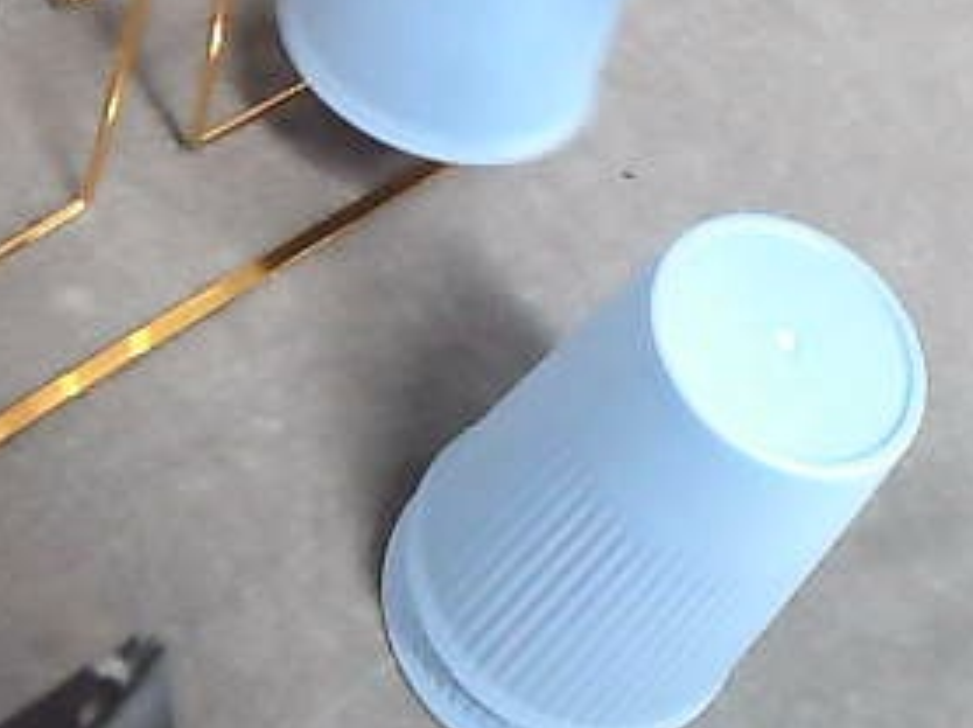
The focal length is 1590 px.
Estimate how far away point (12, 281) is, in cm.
38.0
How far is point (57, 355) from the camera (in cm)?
37.5
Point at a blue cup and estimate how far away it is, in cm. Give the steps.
Pixel: (610, 537)
Edge pixels: (533, 372), (775, 614)
Size in the image = sqrt((775 - 533)^2 + (614 - 372)^2) = 342 px
Actual size ≈ 7.0 cm
Distance = focal length * actual size / size in the image = 1590 * 7.0 / 342 = 32.5 cm
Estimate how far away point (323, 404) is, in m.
0.395
